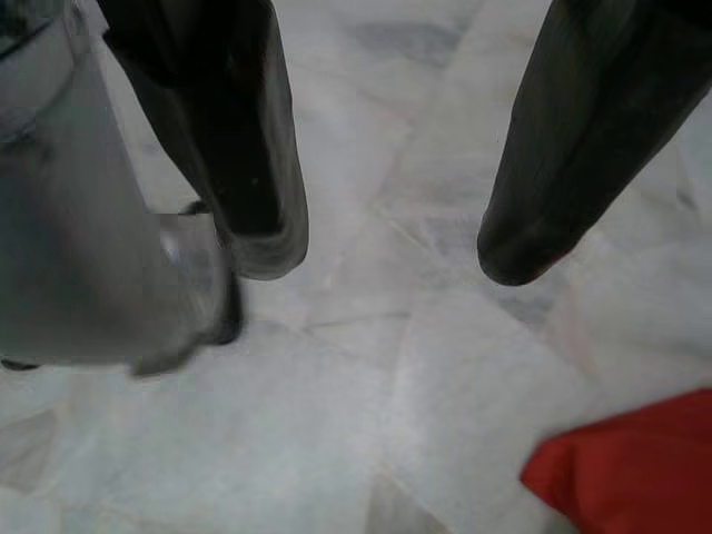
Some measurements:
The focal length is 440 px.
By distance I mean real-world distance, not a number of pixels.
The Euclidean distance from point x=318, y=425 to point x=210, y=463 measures 144 millimetres.
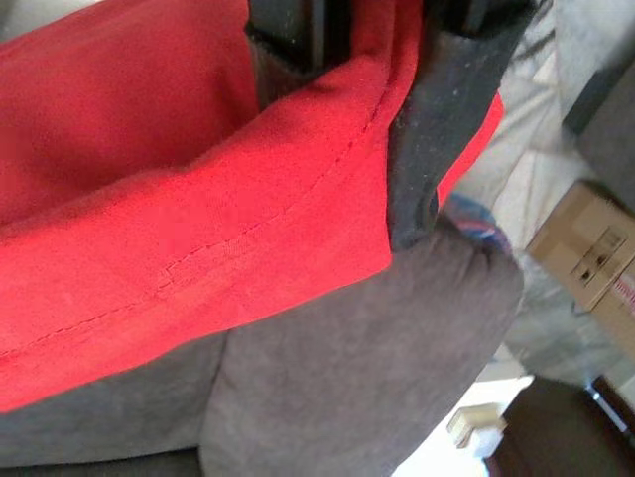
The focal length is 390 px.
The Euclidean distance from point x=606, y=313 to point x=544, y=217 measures 293 millimetres.
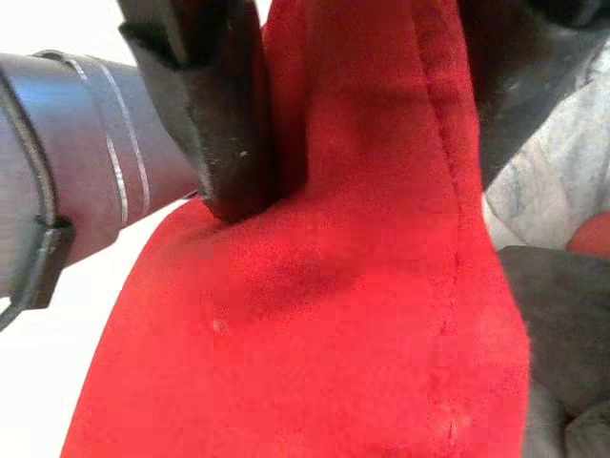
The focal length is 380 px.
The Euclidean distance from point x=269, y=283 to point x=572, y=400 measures 432 millimetres.
